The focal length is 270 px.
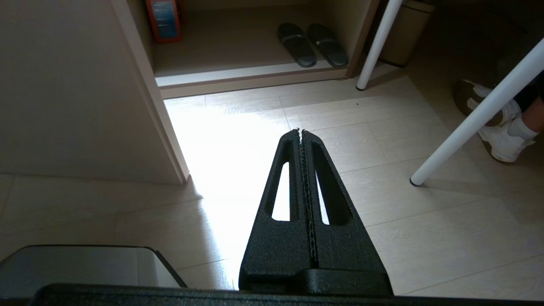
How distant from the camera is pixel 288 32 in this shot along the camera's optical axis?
118.2 cm

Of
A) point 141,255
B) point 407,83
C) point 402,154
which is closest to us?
point 141,255

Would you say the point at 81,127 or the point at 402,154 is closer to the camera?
the point at 81,127

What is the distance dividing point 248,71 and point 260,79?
5.6 cm

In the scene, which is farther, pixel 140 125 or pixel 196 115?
pixel 196 115

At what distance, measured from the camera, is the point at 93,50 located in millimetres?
467

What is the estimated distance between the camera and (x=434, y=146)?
1009 mm

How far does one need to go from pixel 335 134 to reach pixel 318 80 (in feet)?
0.95

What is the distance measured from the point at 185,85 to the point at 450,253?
1.04m

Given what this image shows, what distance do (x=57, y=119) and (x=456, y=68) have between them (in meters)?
1.53

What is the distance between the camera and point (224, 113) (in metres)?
1.04

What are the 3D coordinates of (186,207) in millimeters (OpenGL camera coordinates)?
(-266, -162, -835)

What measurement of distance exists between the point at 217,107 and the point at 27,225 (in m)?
0.68

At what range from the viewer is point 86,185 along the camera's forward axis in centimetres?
84.2

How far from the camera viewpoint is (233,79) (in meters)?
1.07

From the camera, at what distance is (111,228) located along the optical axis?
780 mm

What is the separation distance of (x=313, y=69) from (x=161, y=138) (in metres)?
0.70

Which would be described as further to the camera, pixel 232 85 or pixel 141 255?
pixel 232 85

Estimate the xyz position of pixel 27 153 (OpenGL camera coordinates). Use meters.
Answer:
(-0.671, 0.002, -0.739)

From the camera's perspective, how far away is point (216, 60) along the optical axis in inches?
43.63

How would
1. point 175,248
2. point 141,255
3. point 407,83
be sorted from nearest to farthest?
point 141,255 → point 175,248 → point 407,83

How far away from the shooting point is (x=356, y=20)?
1.03m

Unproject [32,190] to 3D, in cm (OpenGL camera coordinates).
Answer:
(-73.5, -10.9, -82.5)
